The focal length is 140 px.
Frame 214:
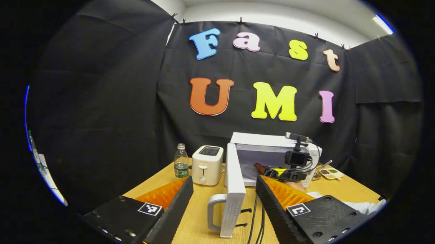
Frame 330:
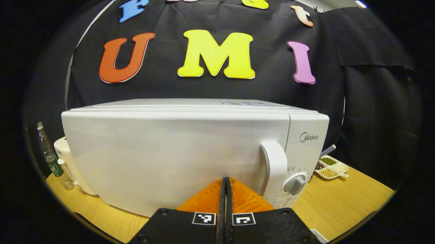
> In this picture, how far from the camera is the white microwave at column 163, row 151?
11.7 cm
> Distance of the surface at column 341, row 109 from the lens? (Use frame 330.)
62.4 cm
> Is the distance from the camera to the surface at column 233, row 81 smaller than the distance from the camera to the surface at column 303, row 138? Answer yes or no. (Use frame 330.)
No
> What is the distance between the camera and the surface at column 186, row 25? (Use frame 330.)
47.4 cm
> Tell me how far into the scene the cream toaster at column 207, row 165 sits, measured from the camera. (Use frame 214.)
51.2 cm
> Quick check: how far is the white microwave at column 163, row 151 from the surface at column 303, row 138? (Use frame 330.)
14.9 cm
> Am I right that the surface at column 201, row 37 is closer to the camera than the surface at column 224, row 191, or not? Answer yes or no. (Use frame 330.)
No
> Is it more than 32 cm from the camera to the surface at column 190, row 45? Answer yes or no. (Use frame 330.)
Yes
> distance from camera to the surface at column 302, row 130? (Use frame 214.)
84.4 cm
